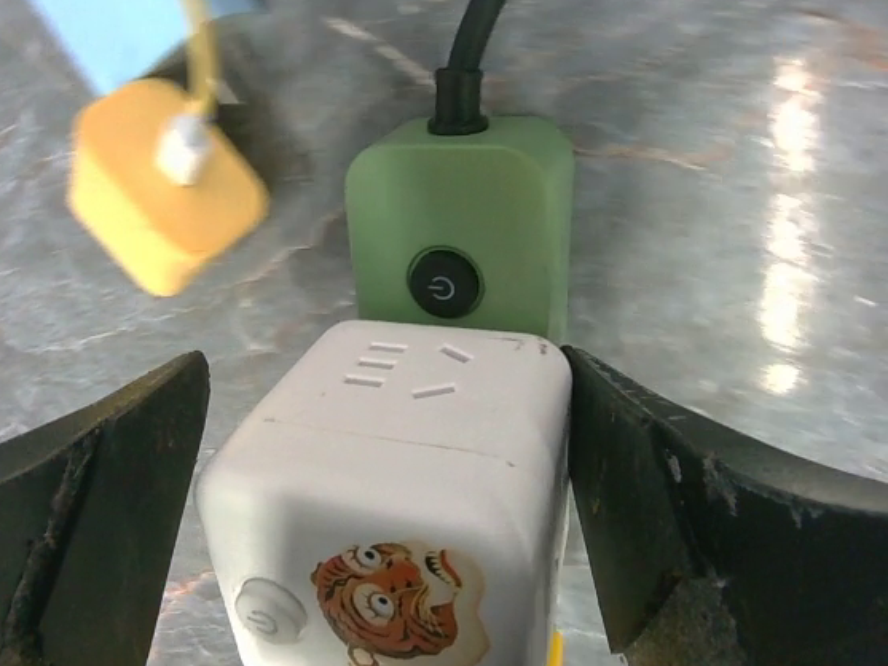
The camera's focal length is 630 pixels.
Q1. Which vertical edge of the frame is not the closest one to the yellow charger near [163, 191], left or right?
A1. Right

Q2. Would a block dropped immediately to the image-left of the yellow charger near [163, 191] crowd the space between the yellow charger near [163, 191] and the green power strip near [458, 220]?
A2. No

